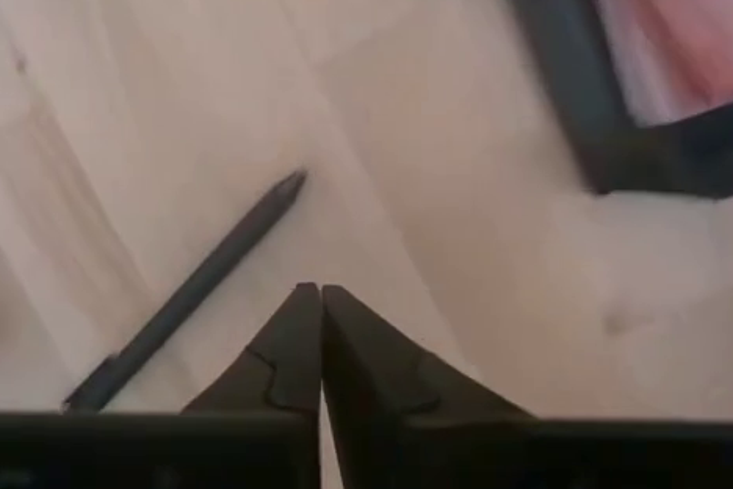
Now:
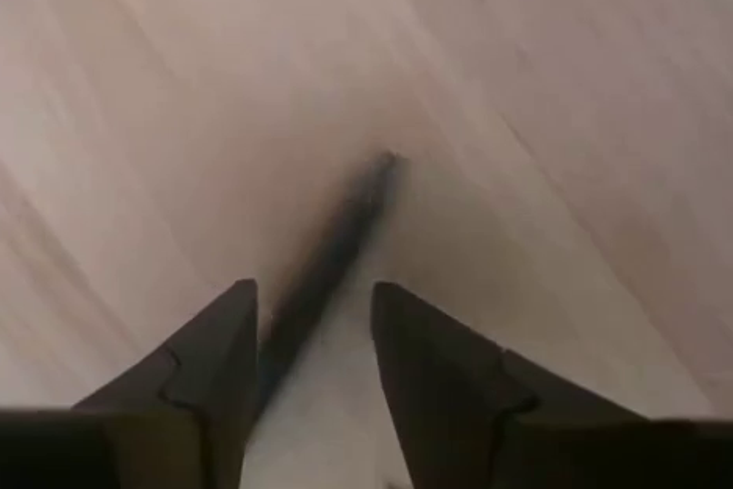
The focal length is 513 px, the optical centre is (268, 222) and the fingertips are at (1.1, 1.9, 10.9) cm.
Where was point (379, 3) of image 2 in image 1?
[297, 71]
